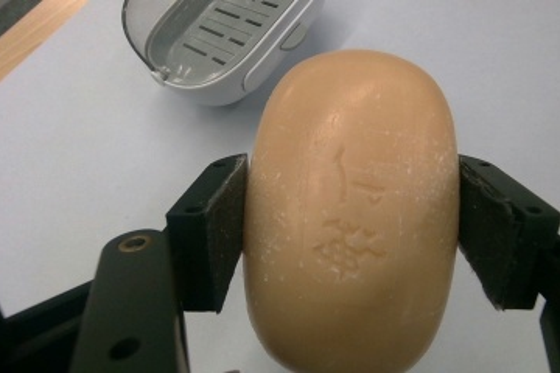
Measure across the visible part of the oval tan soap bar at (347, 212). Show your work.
Actual size ≈ 5.8 cm
Endpoints: (246, 212), (458, 212)
Size in the image = 458 - 246 = 212 px
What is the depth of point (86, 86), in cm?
25.1
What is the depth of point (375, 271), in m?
0.080
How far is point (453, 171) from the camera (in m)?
0.093
